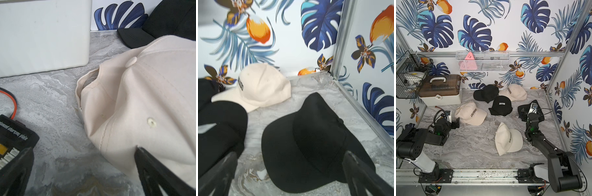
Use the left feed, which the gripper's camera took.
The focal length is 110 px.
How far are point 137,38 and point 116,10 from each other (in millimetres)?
136

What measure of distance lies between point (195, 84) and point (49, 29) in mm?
188

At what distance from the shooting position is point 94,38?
32.7 cm

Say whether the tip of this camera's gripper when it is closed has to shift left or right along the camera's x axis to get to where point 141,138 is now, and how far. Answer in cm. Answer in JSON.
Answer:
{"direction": "right", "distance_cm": 4.7}

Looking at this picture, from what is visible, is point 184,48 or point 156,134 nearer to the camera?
point 156,134

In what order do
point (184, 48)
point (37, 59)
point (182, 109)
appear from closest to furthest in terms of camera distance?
point (182, 109), point (184, 48), point (37, 59)

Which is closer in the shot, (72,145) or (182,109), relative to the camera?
(182,109)

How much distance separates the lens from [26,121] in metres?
0.162

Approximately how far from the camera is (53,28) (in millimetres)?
157

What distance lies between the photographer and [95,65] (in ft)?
0.826

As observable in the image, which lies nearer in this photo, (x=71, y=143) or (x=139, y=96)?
(x=139, y=96)

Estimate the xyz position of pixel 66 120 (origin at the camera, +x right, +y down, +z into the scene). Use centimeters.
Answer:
(-5.1, 3.3, 17.0)

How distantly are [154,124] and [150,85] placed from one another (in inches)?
1.28

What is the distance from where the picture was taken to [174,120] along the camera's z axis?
0.096 m

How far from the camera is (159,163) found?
0.083 meters

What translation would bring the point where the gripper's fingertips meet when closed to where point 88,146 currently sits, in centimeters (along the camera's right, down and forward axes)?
(-0.3, 1.6, 5.5)

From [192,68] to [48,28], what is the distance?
0.183 metres

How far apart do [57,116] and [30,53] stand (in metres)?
0.117

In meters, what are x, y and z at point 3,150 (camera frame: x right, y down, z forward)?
(-0.116, 0.061, 0.124)

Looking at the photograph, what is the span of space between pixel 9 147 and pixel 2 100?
101mm

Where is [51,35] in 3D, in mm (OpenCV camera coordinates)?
(-75, -95, 164)

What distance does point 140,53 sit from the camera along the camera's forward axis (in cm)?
13.8

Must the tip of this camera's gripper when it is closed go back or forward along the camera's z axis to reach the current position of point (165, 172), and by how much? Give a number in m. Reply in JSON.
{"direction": "back", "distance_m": 0.021}

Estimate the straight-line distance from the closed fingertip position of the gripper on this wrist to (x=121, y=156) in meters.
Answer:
0.033

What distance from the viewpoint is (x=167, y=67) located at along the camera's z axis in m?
0.112

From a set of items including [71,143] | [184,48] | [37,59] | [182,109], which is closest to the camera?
[182,109]

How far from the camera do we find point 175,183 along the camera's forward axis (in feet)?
0.226
